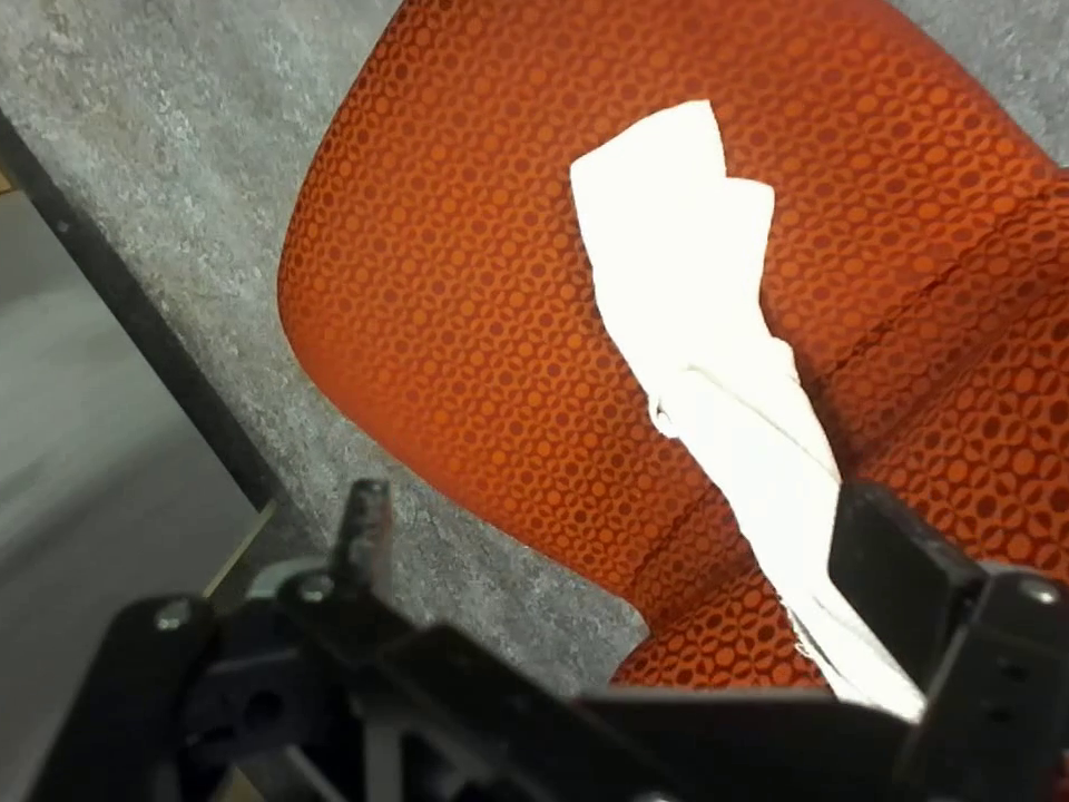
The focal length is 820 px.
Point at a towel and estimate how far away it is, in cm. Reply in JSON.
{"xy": [680, 279], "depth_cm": 61.9}
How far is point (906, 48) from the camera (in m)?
0.54
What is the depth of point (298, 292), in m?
0.74
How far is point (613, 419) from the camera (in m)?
0.70
